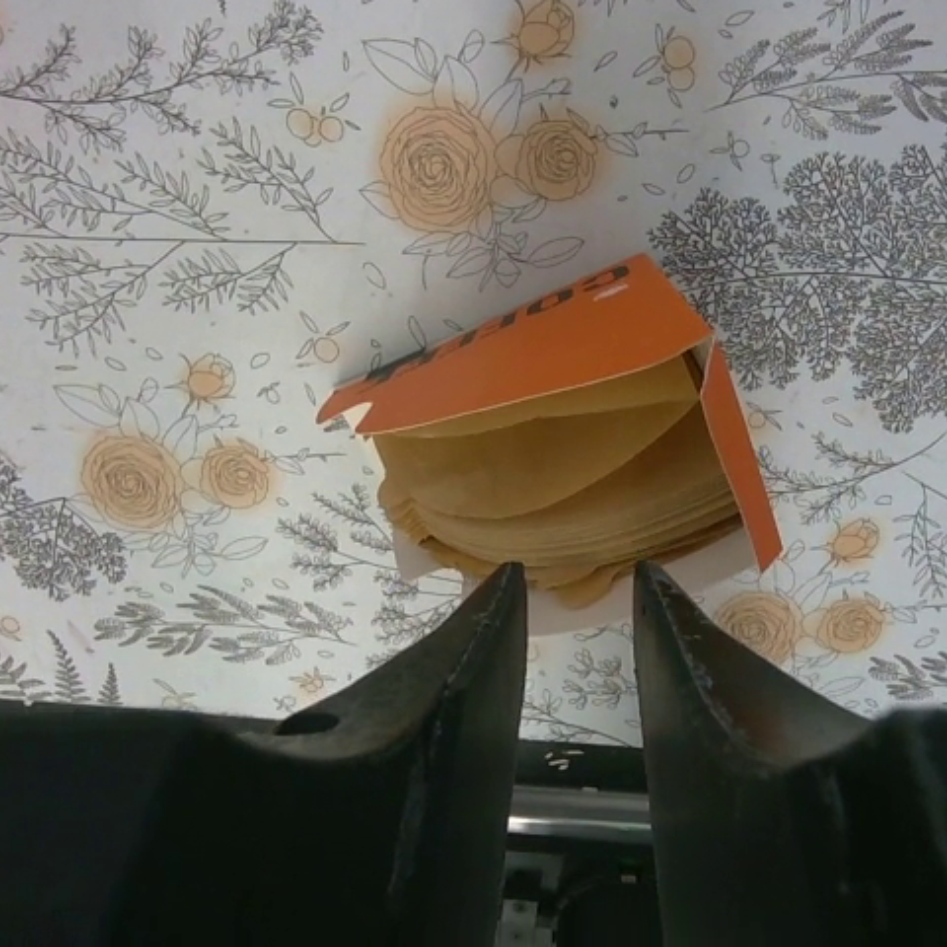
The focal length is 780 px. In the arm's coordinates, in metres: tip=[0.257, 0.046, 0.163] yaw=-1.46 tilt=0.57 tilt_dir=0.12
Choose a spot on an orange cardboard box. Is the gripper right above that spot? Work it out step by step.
Orange cardboard box: at (622, 320)
Spot straight below the gripper: (577, 506)
Gap right in the image ~ 0.011 m
Gap up in the image ~ 0.044 m
Image right, in the arm's axes = (cos(yaw), sin(yaw)) = (cos(-1.46), sin(-1.46)) = (0.111, -0.994)
Image up, in the arm's axes = (-sin(yaw), cos(yaw)) = (0.994, 0.111)
Move = gap right * image right + gap up * image up = 0.011 * (0.111, -0.994) + 0.044 * (0.994, 0.111) = (0.045, -0.006) m
Goal = tip + move = (0.257, 0.046) + (0.045, -0.006) = (0.302, 0.040) m
Length of the move = sqrt(0.045**2 + (-0.006)**2) = 0.045 m
Lined up (within 0.02 m)? 0.045 >= 0.02, so no
